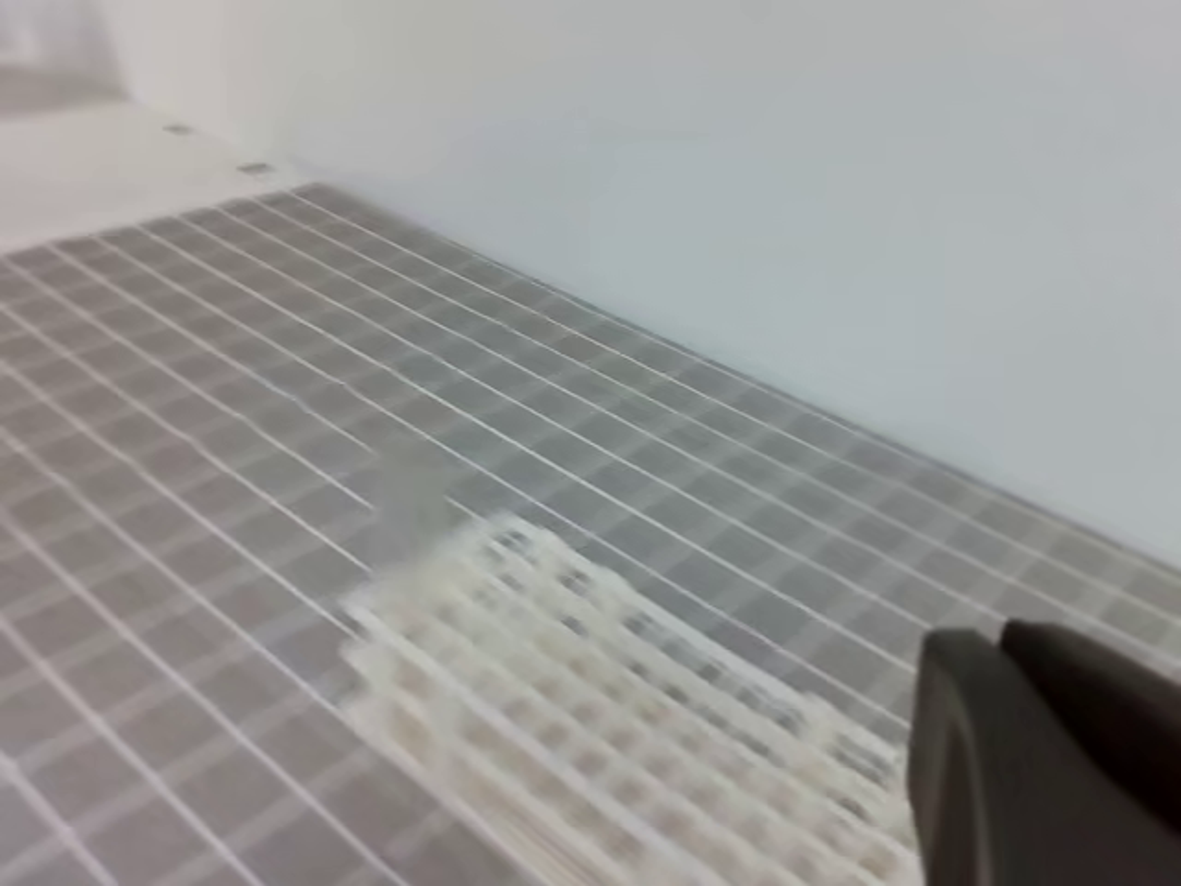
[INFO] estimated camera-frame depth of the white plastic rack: 44.1 cm
